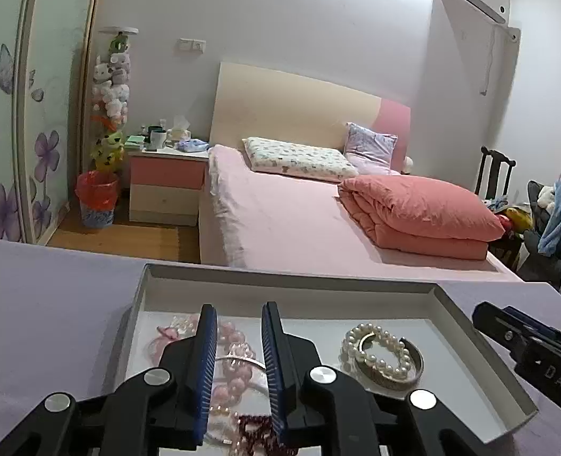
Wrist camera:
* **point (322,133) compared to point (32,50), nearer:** point (32,50)
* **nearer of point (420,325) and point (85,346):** point (85,346)
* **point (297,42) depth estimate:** 198.0 centimetres
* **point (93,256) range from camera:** 31.6 centimetres
